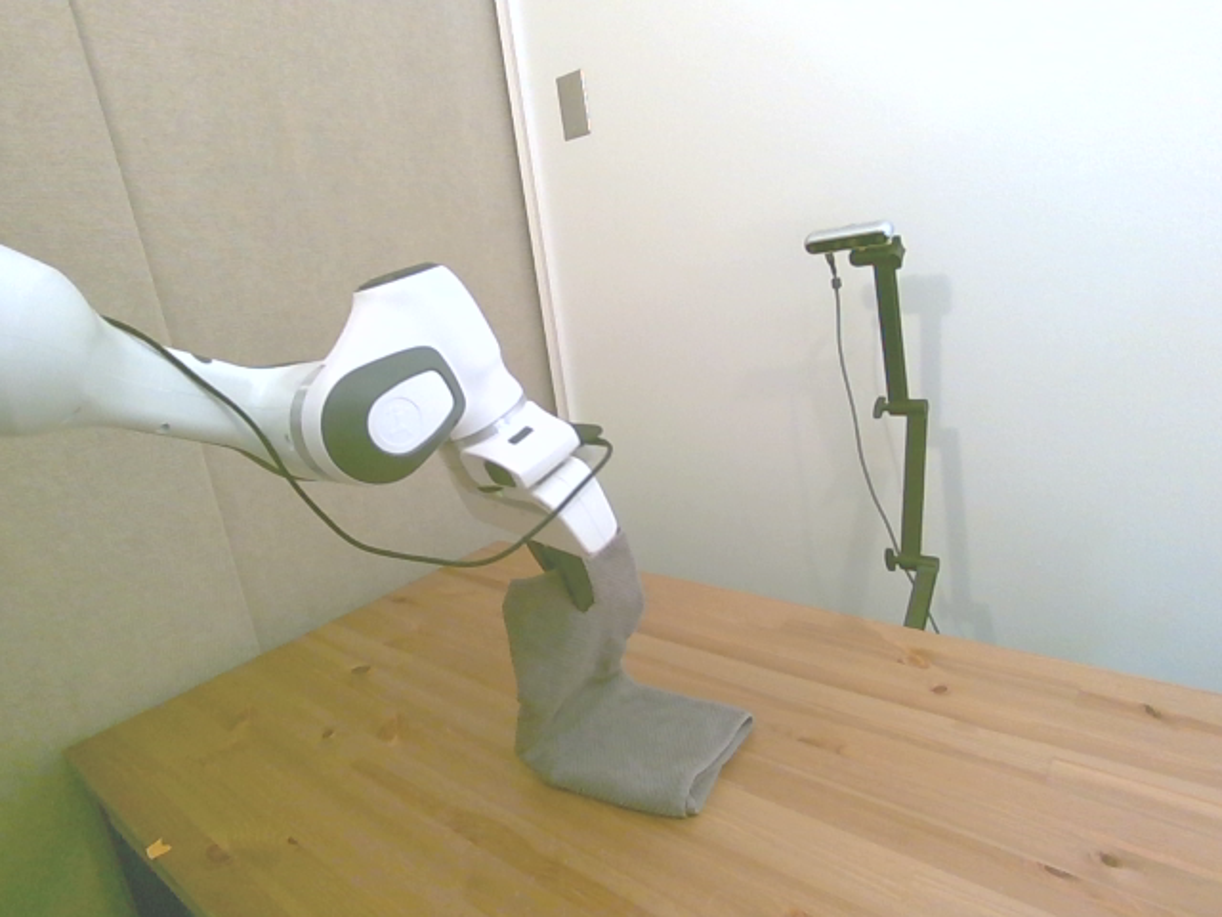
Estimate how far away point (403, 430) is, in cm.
52.8
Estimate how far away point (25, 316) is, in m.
0.380
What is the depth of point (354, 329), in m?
0.543
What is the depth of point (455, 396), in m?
0.554
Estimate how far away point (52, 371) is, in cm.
39.7
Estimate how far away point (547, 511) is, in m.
0.616
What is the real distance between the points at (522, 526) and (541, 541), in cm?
2.4
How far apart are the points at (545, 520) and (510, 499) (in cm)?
5.0
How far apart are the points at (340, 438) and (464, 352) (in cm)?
11.6
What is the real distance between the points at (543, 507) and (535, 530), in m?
0.043
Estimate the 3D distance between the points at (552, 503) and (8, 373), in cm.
33.5
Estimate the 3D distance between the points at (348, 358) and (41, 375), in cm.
17.8
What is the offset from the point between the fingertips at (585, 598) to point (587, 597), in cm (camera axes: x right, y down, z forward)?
0.2, -0.3, -0.9
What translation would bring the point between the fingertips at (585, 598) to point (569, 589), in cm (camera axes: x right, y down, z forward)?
-1.4, -1.3, -2.1
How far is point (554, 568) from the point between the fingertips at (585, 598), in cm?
5.1
